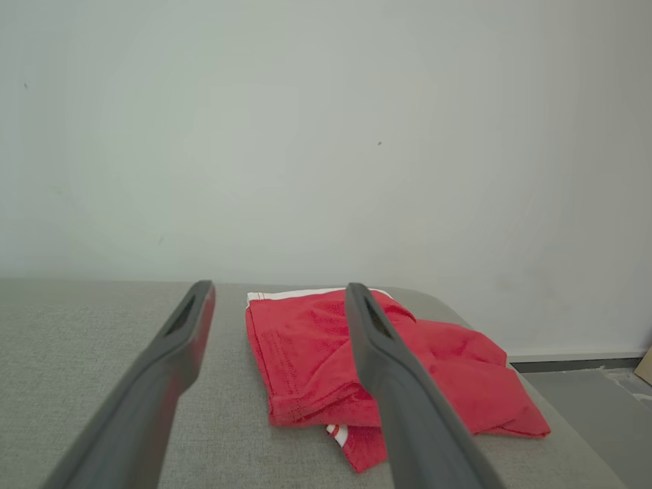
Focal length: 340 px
* **camera range to pixel (418, 316) (centimetres):** 46.4
* **d(pixel (83, 103), pixel (12, 47)) (centimetres):** 11.4
* **viewer distance to pixel (12, 47) (centimetres):** 39.6
* **depth to pixel (568, 390) (centimetres):** 87.5
* **pixel (334, 219) z distance from camera (centimetres):** 59.4
* **pixel (295, 32) z distance from camera (centimetres):** 46.0
* **d(pixel (418, 316), pixel (568, 390)) (centimetres):** 67.6
